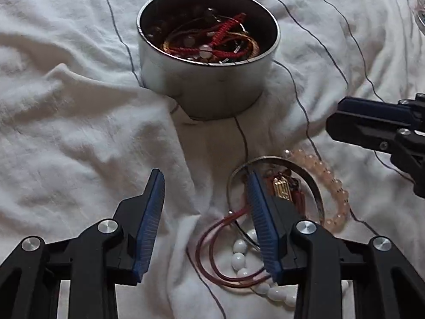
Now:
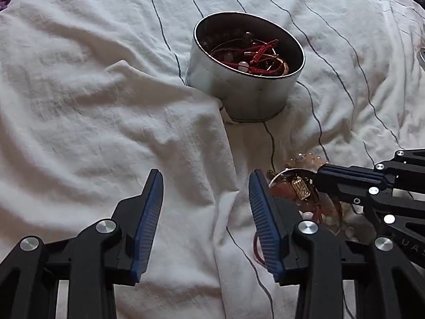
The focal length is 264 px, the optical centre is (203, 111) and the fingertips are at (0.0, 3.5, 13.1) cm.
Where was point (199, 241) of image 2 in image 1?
[155, 278]
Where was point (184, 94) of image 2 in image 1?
[129, 97]
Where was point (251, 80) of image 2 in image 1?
[208, 71]
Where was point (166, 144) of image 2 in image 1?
[108, 162]
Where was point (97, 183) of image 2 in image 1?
[39, 214]
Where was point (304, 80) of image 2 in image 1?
[284, 59]
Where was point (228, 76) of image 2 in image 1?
[178, 69]
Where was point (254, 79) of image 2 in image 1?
[211, 69]
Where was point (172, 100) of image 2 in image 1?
[114, 105]
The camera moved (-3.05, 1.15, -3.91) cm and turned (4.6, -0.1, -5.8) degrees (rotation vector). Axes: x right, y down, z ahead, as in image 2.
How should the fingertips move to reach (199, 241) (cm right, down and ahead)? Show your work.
Same point in image 1: (155, 278)
Lens distortion: too large to triangulate
Estimated depth ≈ 14.6 cm
Right of the camera ≈ -0.3 cm
Down from the camera ≈ 7.9 cm
From the fingertips = (right, down, depth) - fingertips = (-0.3, 7.9, 14.6) - (0.0, 3.5, 13.1) = (-0.3, 4.4, 1.5) cm
Between the fingers? no
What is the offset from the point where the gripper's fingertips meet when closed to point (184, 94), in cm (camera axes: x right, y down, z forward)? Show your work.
Same point in image 1: (129, 97)
Lens distortion: small
Without the rotation = (129, 97) rotated by (-4.6, 0.1, 5.8) degrees = (130, 111)
Shift in x = 130 - 184 = -54 px
Pixels from centre = 130 - 203 = -73 px
Depth = (focal length · move right - pixels from centre · move ahead) / shift = (264 · (-3.05) - (-73) · (-3.91)) / (-54) = (-805.2 - 285.43) / (-54) = -1090.63 / (-54) = 20.2 cm
Right of the camera = (x - centre x) · depth / focal length = (184 - 203) · 20.2 / 264 = -1.5 cm
Down from the camera = (y - centre y) · depth / focal length = (94 - 111) · 20.2 / 264 = -1.3 cm
From the fingertips = (right, down, depth) - fingertips = (-1.5, -1.3, 20.2) - (0.0, 3.5, 13.1) = (-1.5, -4.8, 7.1) cm
Between the fingers? no
